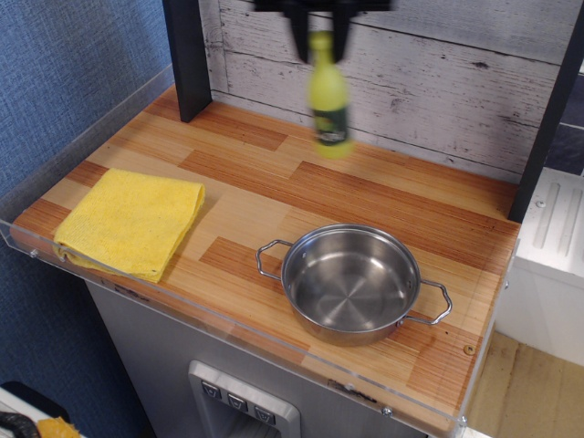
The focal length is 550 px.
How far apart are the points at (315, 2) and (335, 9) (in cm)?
1.7
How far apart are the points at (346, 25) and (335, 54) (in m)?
0.027
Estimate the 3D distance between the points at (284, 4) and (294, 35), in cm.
2.2
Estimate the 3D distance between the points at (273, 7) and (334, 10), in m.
0.046
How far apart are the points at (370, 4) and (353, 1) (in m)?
0.015
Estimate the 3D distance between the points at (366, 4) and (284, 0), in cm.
5.8
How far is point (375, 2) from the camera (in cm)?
38.9
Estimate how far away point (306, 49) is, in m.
0.415
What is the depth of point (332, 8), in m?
0.389
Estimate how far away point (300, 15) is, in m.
0.392
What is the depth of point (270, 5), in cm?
39.8
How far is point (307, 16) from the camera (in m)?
0.414
